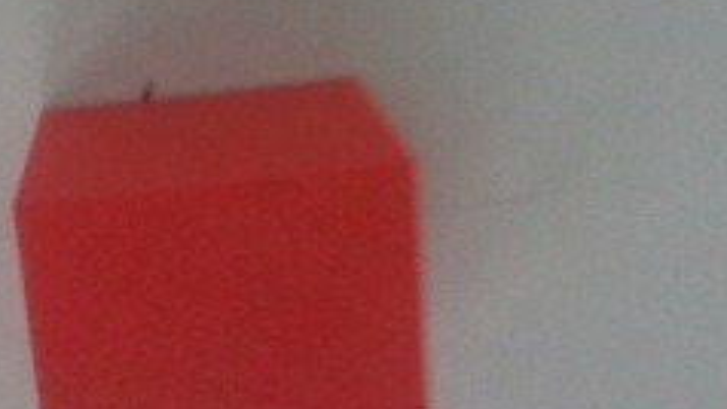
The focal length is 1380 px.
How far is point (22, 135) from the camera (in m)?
0.210
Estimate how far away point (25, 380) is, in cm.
21.5
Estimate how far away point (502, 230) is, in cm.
22.5
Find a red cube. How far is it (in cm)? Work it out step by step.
Location: (212, 209)
Edges: (34, 341), (419, 291)
Size in the image = √((419 − 34)² + (341 − 291)²) = 388 px
True size ≈ 4.6 cm
Distance from the camera = focal length × true size ÷ size in the image = 1380 × 4.6 ÷ 388 = 16.4 cm
